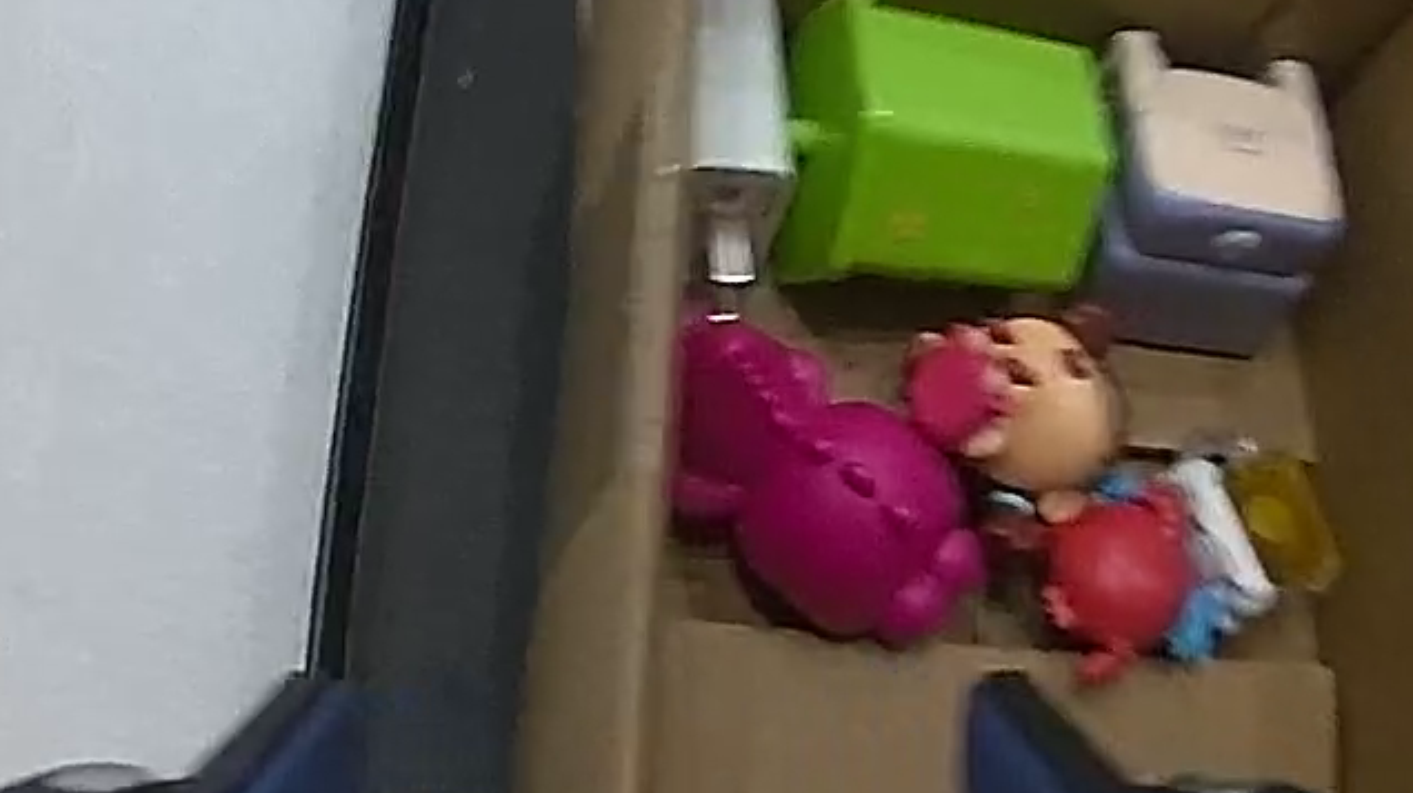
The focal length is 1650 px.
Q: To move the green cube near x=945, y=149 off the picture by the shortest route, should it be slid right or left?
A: right
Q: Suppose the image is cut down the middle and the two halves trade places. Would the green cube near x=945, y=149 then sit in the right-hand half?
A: no
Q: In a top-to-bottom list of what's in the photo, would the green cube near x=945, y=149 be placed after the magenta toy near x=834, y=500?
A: no
